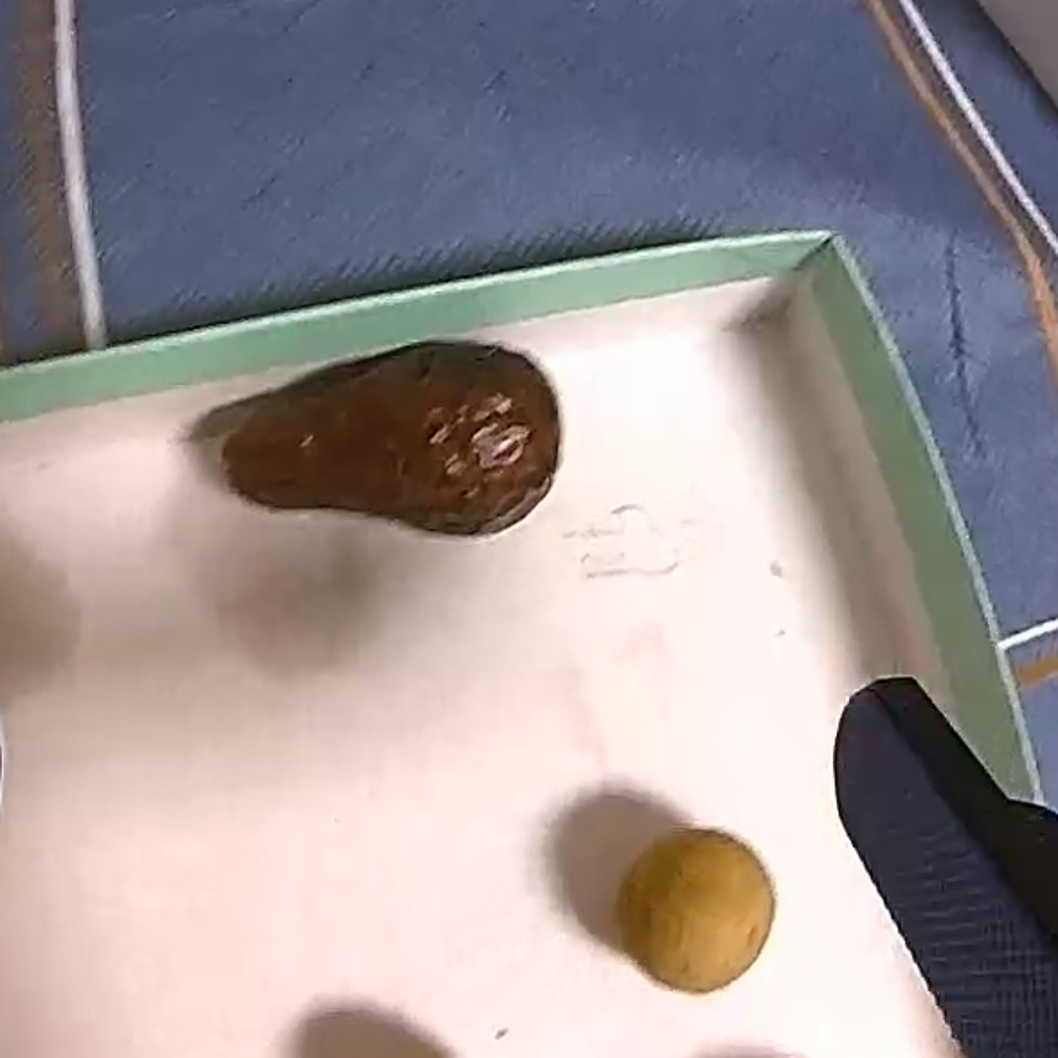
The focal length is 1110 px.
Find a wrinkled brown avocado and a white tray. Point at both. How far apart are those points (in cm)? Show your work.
Wrinkled brown avocado: at (429, 436), depth ≈ 17.1 cm
White tray: at (339, 785), depth ≈ 17.5 cm
Difference in the image plane ≈ 6.0 cm
Depth difference = 17.5 − 17.1 = 0.4 cm
Total distance = √(difference in the image plane² + depth difference²) = √(6.0² + 0.4²) = 6.0 cm
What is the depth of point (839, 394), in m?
0.190
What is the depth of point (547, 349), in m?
0.199
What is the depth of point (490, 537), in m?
0.192
